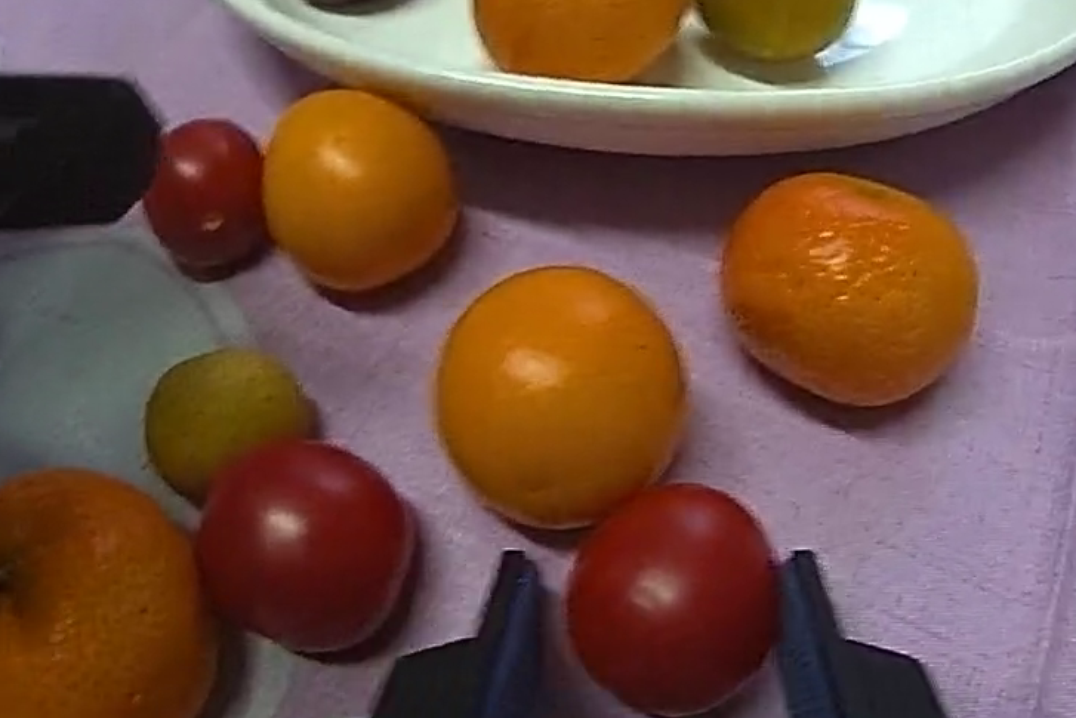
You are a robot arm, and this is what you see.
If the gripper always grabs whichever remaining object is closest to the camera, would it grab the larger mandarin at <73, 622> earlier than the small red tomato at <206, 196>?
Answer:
Yes
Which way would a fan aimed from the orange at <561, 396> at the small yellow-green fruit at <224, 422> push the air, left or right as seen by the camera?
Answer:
Left
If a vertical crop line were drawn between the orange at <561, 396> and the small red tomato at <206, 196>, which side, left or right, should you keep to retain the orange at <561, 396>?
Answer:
Right
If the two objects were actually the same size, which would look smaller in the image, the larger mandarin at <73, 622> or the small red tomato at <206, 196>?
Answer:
The small red tomato
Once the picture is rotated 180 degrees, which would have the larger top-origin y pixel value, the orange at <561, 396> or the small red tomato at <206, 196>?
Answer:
The small red tomato
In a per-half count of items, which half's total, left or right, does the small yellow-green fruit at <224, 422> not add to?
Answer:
Right
